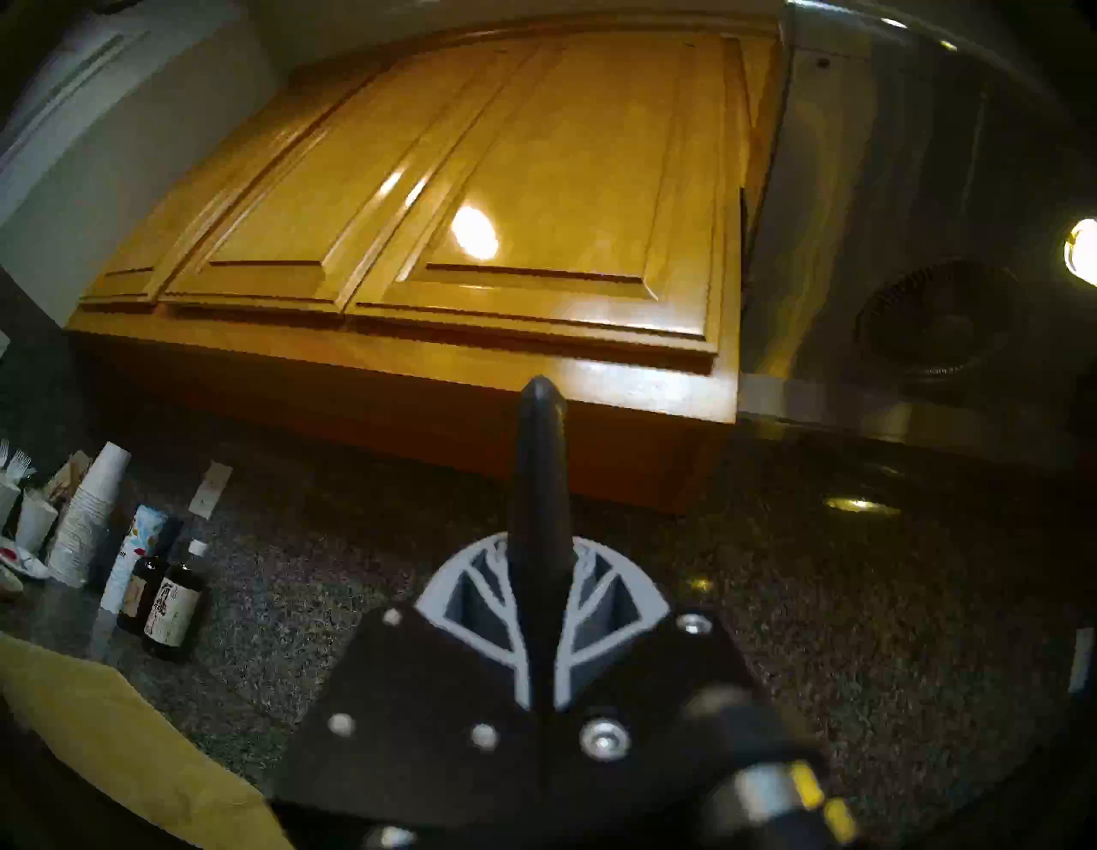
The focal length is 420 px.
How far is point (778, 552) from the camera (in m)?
0.55
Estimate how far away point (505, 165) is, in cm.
56.7
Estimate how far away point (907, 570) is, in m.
0.49
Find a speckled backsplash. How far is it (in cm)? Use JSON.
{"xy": [915, 633], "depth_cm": 45.4}
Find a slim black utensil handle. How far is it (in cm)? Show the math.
Position in the image: (538, 535)
Edges: (507, 547), (572, 544)
Span in the image = √((572 − 507)² + (547 − 544)²) = 65 px
Actual span ≈ 1.6 cm
Distance from the camera = focal length × actual span ÷ span in the image = 420 × 1.6 ÷ 65 = 10.3 cm
